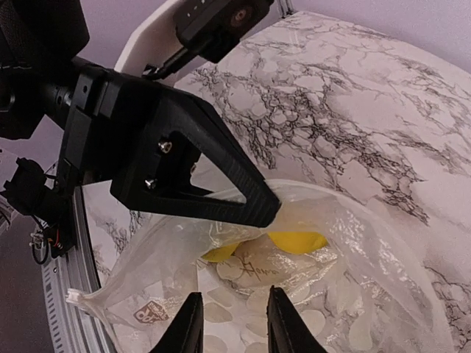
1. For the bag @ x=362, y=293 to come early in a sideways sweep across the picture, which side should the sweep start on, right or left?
right
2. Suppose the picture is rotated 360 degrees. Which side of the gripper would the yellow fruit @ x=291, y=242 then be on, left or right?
right
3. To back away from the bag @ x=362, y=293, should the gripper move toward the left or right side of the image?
left
